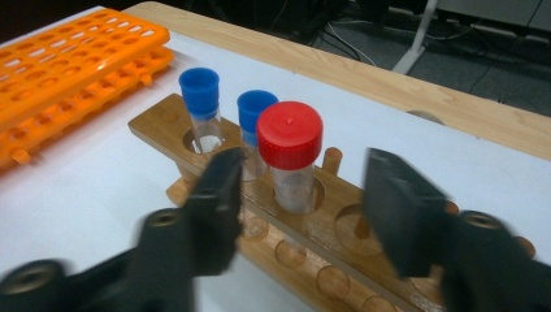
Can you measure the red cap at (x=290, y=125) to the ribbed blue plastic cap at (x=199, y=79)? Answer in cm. 5.4 cm
